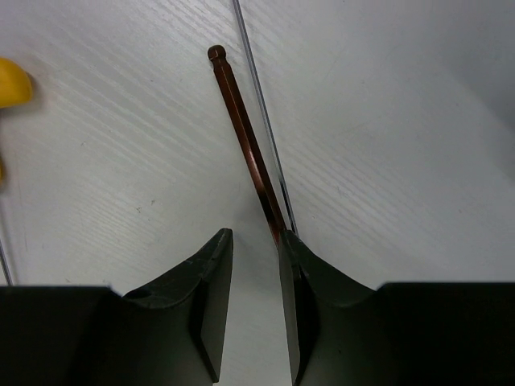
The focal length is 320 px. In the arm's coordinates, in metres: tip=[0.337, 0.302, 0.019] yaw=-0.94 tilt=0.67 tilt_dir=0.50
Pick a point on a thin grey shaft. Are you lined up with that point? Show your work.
Thin grey shaft: at (245, 42)
Spot straight below the gripper: (252, 227)
Offset right in the picture ≈ -0.002 m
Offset up in the picture ≈ 0.088 m
Picture right, in the arm's axes = (cos(yaw), sin(yaw)) = (cos(-0.94), sin(-0.94)) = (0.590, -0.808)
Picture up, in the arm's axes = (-sin(yaw), cos(yaw)) = (0.808, 0.590)
Move = offset right · picture right + offset up · picture up = -0.002 · (0.590, -0.808) + 0.088 · (0.808, 0.590) = (0.070, 0.054) m
Goal = tip + move = (0.337, 0.302) + (0.070, 0.054) = (0.407, 0.356) m
Distance to move = √(0.070² + 0.054²) = 0.088 m
Lined up (within 0.02 m)? 0.088 ≥ 0.02, so no
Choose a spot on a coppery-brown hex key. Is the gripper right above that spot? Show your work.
Coppery-brown hex key: at (222, 70)
Spot straight below the gripper: (252, 227)
Offset right in the picture ≈ -0.013 m
Offset up in the picture ≈ 0.075 m
Picture right, in the arm's axes = (cos(yaw), sin(yaw)) = (cos(-0.94), sin(-0.94)) = (0.590, -0.808)
Picture up, in the arm's axes = (-sin(yaw), cos(yaw)) = (0.808, 0.590)
Move = offset right · picture right + offset up · picture up = -0.013 · (0.590, -0.808) + 0.075 · (0.808, 0.590) = (0.053, 0.055) m
Goal = tip + move = (0.337, 0.302) + (0.053, 0.055) = (0.390, 0.357) m
Distance to move = √(0.053² + 0.055²) = 0.076 m
Lined up (within 0.02 m)? 0.076 ≥ 0.02, so no
